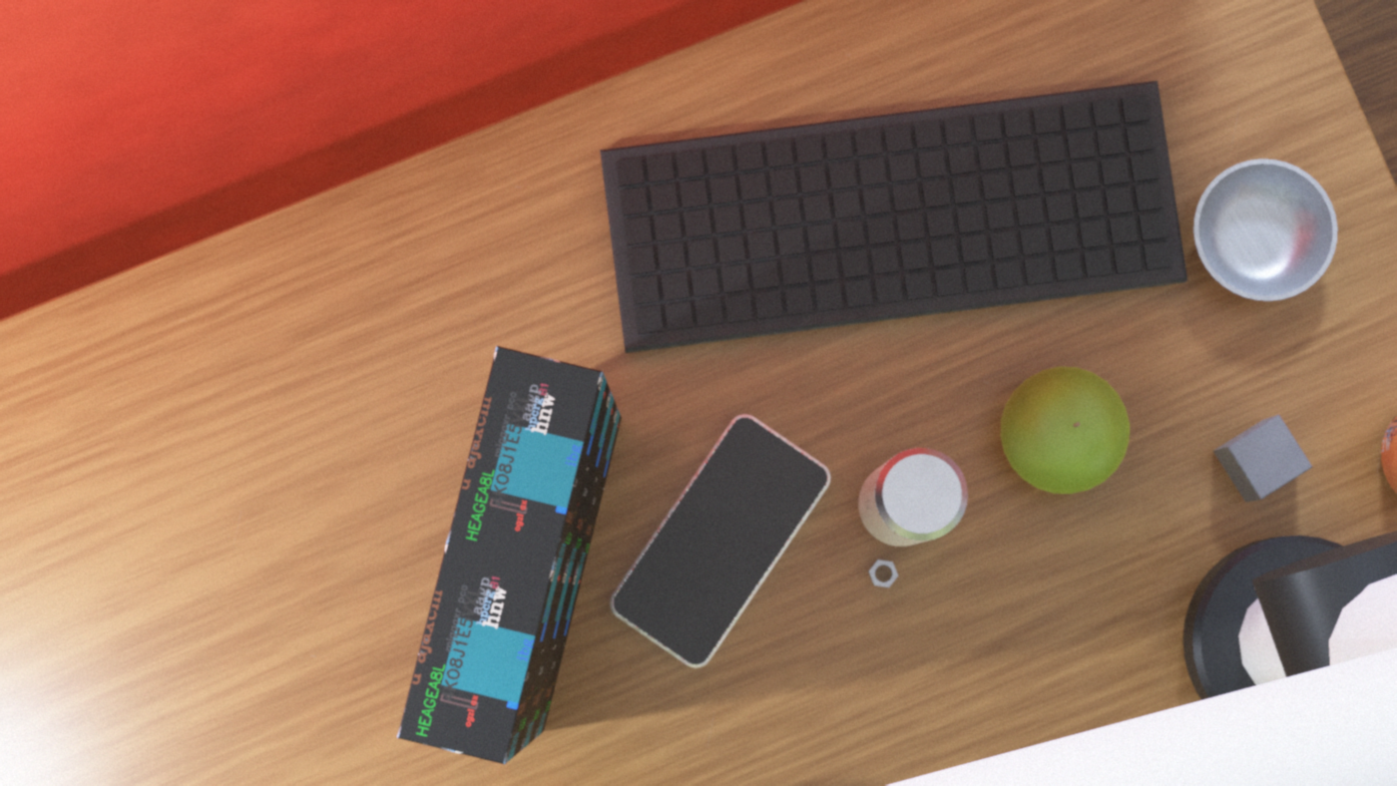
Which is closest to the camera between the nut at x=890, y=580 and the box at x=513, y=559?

The box

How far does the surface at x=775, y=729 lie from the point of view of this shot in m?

Around 1.35 m

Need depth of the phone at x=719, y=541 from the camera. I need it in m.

Around 1.35 m

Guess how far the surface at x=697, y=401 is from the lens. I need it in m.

Around 1.37 m

